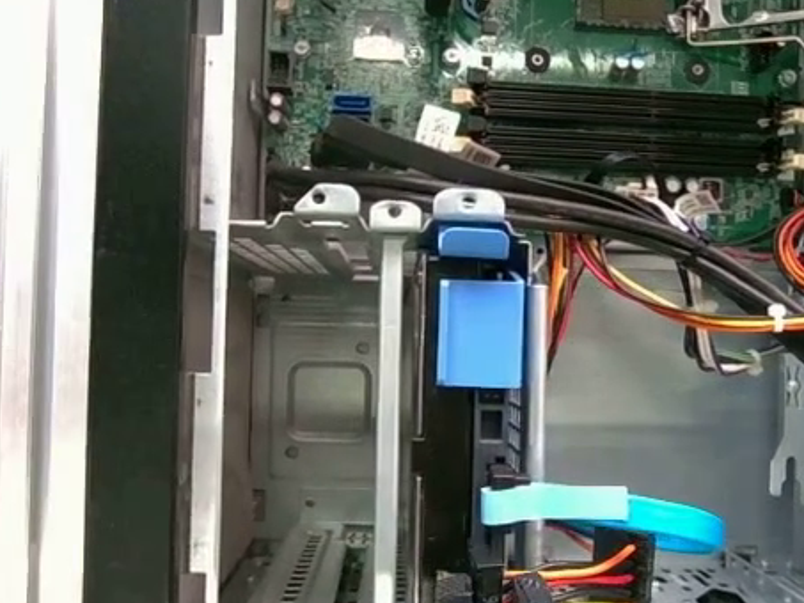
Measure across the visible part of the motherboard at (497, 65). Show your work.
Real size ~ 24.4 cm
Edges: (267, 65), (799, 65)
Apparent size = 799 - 267 = 532 px
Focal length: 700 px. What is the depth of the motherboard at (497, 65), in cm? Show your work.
Depth = focal length * real size / apparent size = 700 * 24.4 / 532 = 32.1 cm
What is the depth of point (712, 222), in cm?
32.2
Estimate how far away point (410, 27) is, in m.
0.313
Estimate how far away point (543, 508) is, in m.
0.164
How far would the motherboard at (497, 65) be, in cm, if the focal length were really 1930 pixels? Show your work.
Depth = focal length * real size / apparent size = 1930 * 24.4 / 532 = 88.5 cm
